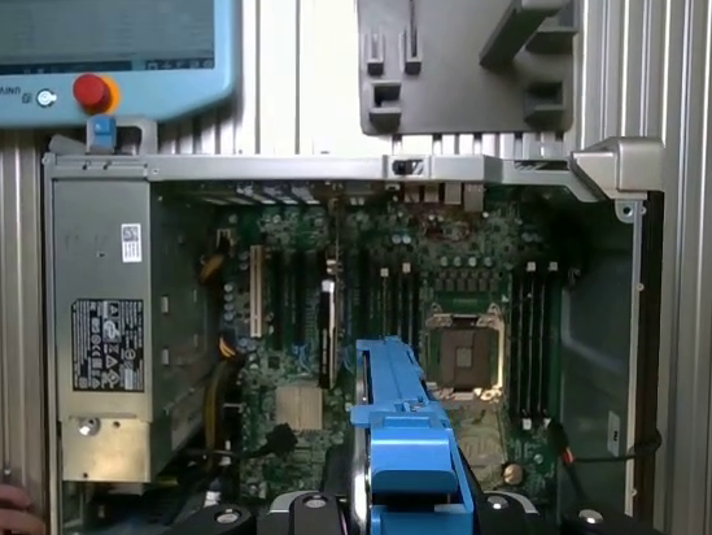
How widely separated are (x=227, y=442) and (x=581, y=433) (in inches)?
12.17

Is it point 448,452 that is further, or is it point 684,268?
point 684,268

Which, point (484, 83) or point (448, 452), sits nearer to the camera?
point (448, 452)

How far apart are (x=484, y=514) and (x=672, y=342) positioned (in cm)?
50.2

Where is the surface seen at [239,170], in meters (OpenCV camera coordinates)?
(-0.077, -0.063, 0.335)

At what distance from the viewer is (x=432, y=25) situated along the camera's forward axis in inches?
19.33

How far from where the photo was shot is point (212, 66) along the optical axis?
46.6cm

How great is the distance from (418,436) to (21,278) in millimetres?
555

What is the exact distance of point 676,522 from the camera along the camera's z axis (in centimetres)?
51.0

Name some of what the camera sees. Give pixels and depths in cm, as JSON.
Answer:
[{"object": "blue carrier", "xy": [402, 457], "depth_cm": 9.9}, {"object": "motherboard", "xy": [370, 303], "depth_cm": 48.7}, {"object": "teach pendant", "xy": [84, 27], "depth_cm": 47.0}]

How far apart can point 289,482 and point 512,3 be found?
465 mm

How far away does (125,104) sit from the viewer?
1.512ft

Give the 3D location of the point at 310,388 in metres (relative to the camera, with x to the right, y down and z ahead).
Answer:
(-0.044, 0.117, 0.491)

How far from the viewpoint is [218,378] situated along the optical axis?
0.416m

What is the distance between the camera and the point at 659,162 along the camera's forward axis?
33.0cm

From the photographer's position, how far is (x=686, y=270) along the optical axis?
50.0 centimetres

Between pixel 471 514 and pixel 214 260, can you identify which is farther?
pixel 214 260

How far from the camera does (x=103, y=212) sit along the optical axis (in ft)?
1.127
